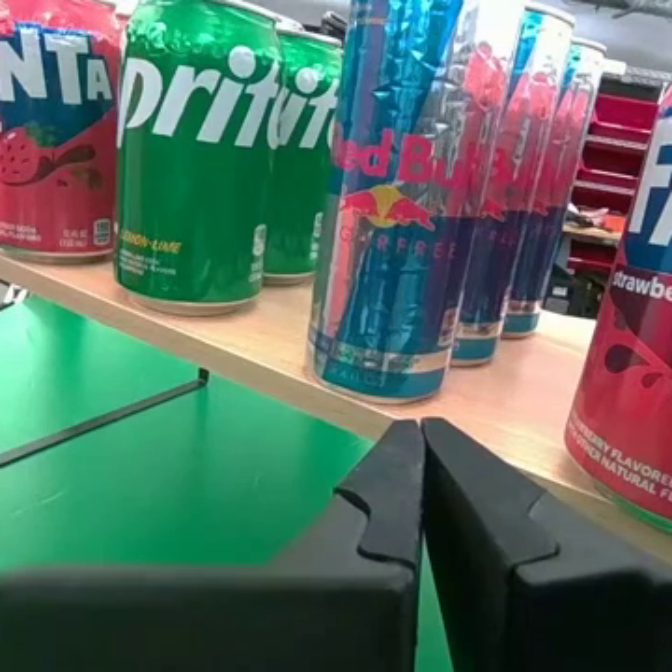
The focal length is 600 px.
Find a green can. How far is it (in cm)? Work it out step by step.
Position in the image: (198, 109)
Endpoints: (120, 153), (272, 160)
Span in the image = √((272 − 120)² + (160 − 153)²) = 152 px
True span ≈ 6.1 cm
Distance from the camera = focal length × true span / span in the image = 600 × 6.1 / 152 = 24.1 cm
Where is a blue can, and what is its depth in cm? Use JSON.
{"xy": [432, 47], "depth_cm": 16.9}
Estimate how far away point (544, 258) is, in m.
0.282
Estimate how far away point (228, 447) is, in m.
0.461
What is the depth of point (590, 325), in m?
0.339
